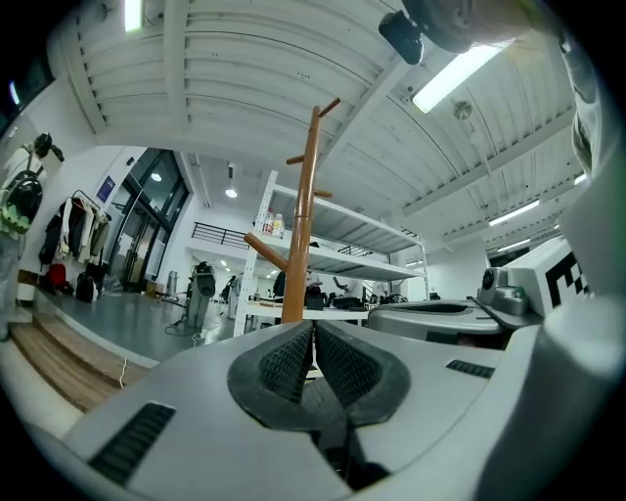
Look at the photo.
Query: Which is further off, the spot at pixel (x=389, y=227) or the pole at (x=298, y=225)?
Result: The spot at pixel (x=389, y=227) is more distant.
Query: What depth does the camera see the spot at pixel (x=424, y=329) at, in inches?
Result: Somewhere near 3.2 in.
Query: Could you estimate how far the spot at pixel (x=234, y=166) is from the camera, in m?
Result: About 4.042 m.
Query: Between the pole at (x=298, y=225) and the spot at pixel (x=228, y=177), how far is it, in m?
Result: I'd say 5.837 m.
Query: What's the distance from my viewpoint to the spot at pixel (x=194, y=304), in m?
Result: The camera is 2.167 m from the spot at pixel (x=194, y=304).
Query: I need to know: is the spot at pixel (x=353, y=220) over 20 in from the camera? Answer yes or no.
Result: Yes
